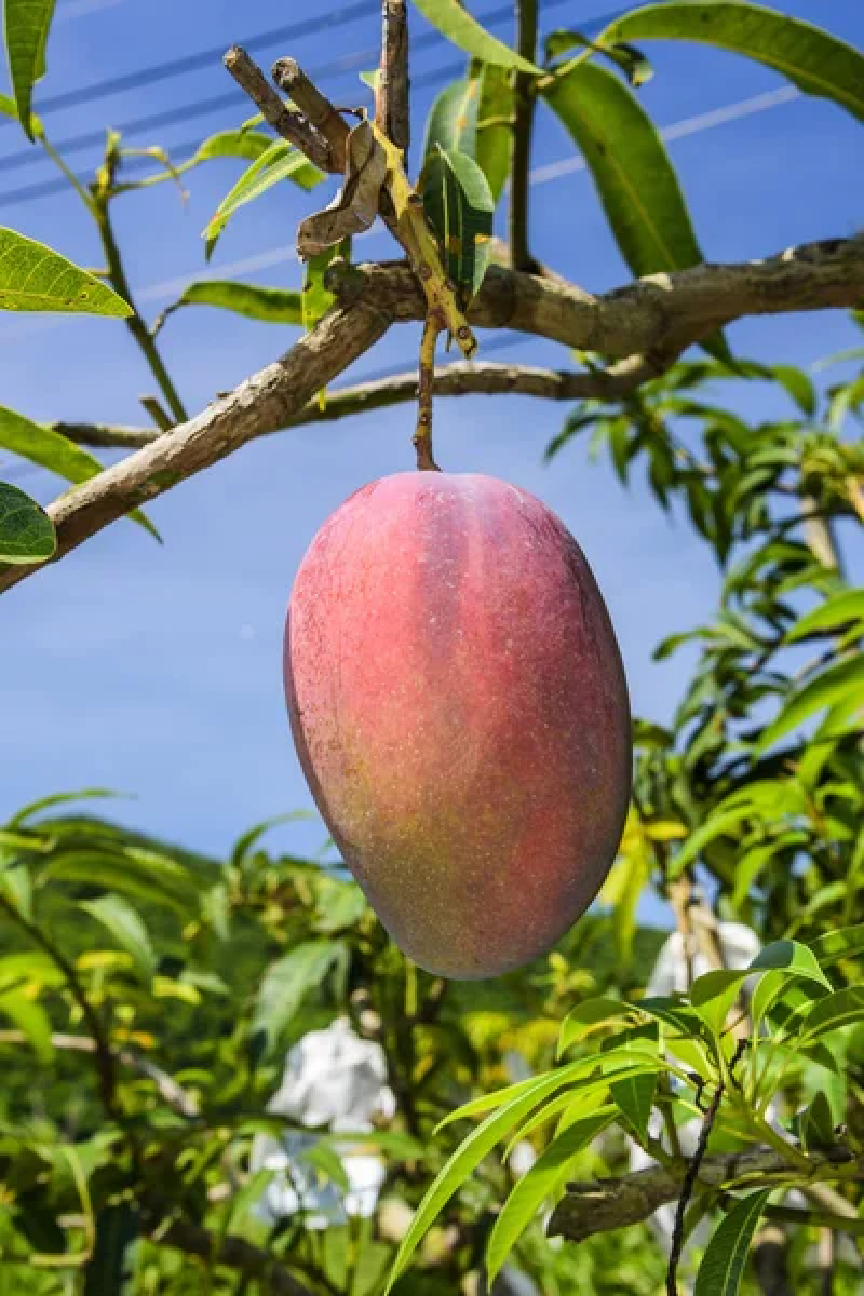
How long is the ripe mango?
4.4 inches.
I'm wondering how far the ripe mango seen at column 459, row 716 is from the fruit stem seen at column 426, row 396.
3.2 inches.
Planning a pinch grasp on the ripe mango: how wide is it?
2.9 inches.
